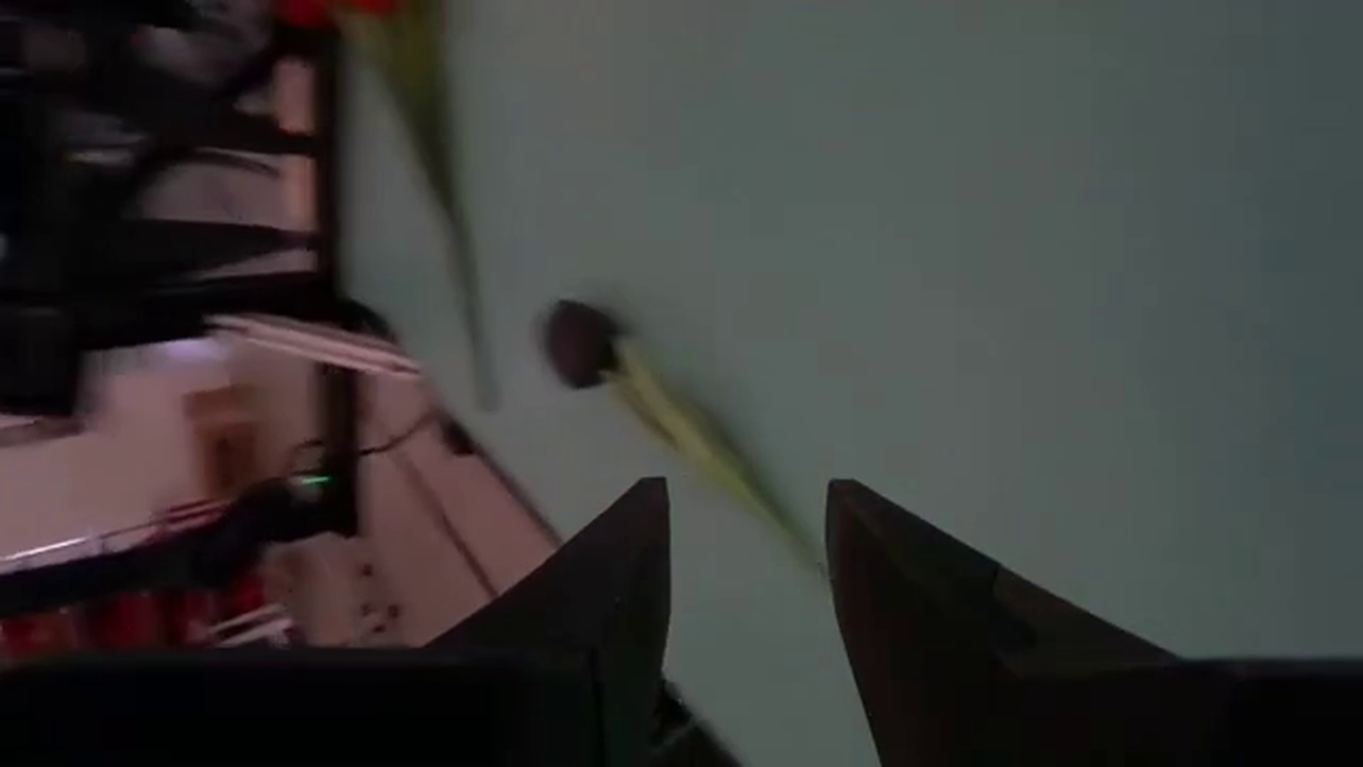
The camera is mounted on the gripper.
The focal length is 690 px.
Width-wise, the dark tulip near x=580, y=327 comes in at 3.3cm.
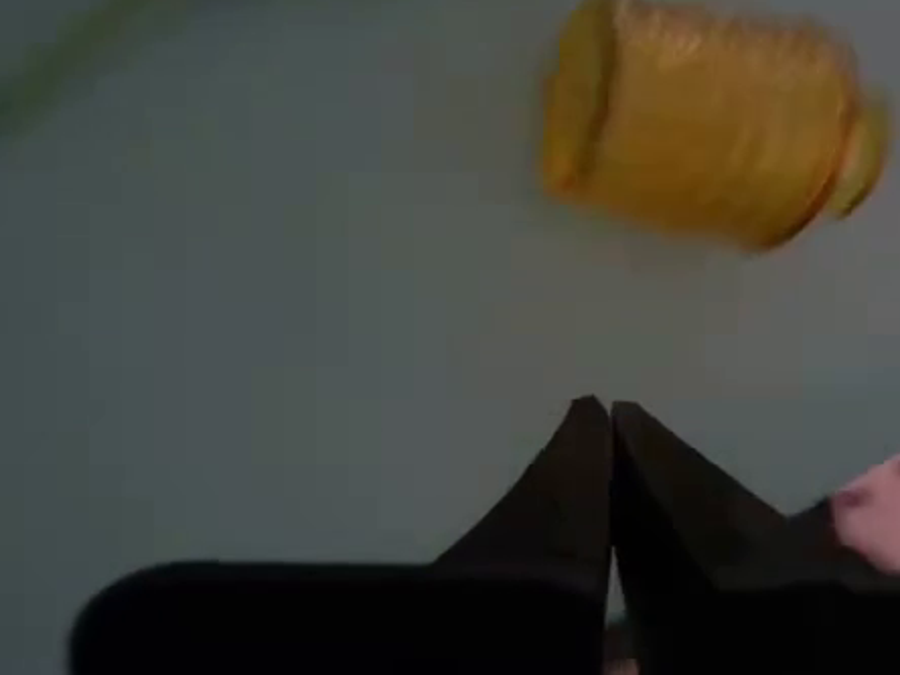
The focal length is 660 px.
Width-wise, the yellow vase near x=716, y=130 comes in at 6.2cm.
